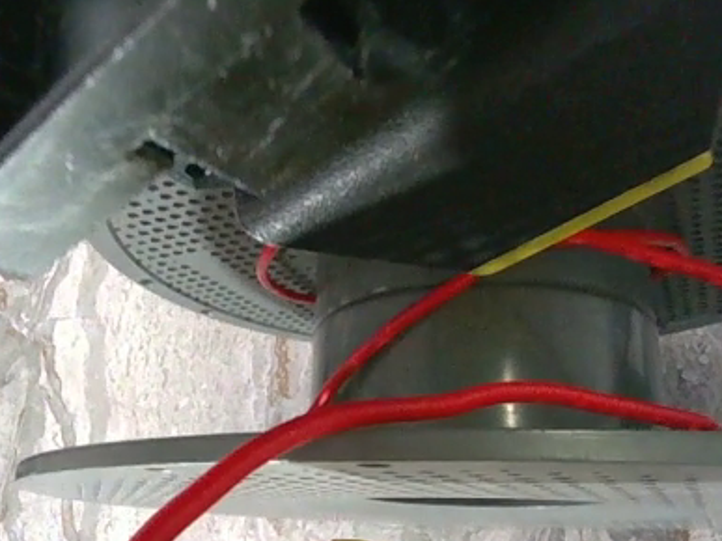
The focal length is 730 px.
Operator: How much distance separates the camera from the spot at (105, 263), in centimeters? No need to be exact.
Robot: Approx. 36 cm
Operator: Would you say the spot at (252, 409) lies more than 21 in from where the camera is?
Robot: No
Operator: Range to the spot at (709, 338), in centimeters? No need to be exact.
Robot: Approx. 26 cm
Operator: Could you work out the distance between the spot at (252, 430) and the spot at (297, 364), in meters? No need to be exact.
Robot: Approx. 0.03 m
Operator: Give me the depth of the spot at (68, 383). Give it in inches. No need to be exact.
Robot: Approx. 14 in
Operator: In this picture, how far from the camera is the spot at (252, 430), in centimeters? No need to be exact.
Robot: Approx. 30 cm
